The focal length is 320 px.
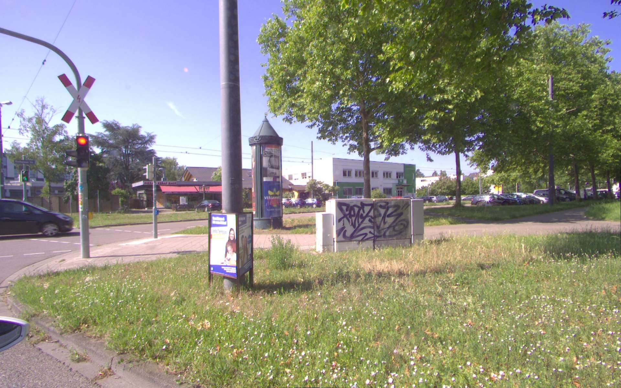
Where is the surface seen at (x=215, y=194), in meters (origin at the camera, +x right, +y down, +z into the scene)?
(-15.30, -0.89, 51.11)

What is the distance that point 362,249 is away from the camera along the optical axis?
8621 mm

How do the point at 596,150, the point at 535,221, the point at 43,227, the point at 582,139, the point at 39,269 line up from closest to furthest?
the point at 39,269 < the point at 43,227 < the point at 535,221 < the point at 582,139 < the point at 596,150

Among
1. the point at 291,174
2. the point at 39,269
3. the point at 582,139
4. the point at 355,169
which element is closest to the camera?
the point at 39,269

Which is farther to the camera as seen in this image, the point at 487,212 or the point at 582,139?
the point at 582,139

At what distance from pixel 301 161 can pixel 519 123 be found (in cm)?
2102

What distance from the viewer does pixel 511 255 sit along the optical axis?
715 centimetres

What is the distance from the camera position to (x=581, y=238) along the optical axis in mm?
9406

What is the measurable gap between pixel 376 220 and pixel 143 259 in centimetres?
623

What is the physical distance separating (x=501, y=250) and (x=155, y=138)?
77.1 m

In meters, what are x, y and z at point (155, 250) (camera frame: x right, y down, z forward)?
(-4.76, 1.48, 9.73)

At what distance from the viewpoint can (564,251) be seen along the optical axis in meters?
7.37

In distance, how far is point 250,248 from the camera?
5.01 meters

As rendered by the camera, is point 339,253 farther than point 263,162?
No

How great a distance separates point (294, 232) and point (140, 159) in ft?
218

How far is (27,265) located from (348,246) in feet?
25.8

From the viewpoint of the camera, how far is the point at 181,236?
1365 cm

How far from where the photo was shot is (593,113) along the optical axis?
1102 inches

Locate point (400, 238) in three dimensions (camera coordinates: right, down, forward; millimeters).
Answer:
(2544, 1058, 9025)

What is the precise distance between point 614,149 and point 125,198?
196ft

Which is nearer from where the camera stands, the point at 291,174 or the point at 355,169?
the point at 355,169

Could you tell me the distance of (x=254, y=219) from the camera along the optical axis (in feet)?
16.7

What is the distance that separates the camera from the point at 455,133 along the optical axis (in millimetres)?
15701
